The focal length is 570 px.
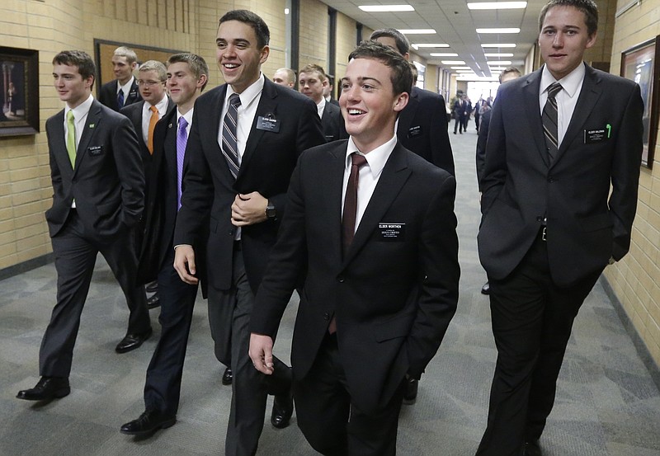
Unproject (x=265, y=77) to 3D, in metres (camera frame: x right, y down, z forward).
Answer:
(-0.27, -0.64, 2.42)

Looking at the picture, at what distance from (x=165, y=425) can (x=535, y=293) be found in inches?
70.7

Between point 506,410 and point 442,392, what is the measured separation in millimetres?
878

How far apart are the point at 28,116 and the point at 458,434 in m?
4.63

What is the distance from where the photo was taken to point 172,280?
2754 millimetres

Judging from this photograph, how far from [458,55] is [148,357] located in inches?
994

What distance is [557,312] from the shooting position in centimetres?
228

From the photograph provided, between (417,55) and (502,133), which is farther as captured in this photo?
(417,55)

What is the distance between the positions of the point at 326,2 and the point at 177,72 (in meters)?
11.6

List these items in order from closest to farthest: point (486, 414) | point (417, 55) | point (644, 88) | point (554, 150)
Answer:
point (554, 150) → point (486, 414) → point (644, 88) → point (417, 55)

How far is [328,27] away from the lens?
1473cm

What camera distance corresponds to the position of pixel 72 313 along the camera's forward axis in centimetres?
300

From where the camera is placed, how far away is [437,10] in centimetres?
1391

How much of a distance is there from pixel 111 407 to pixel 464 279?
11.1ft

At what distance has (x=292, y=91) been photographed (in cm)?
242

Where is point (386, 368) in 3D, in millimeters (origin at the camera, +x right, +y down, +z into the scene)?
(162, 403, 1645)

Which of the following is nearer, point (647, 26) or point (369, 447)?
point (369, 447)

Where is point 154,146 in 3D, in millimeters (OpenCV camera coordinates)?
(-899, -419, 2932)

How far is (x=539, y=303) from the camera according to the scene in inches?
88.2

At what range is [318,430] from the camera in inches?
72.8

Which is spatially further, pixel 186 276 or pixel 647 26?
pixel 647 26

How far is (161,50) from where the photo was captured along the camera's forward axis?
7.65 meters

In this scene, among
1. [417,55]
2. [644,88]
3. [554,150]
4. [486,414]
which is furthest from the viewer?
[417,55]
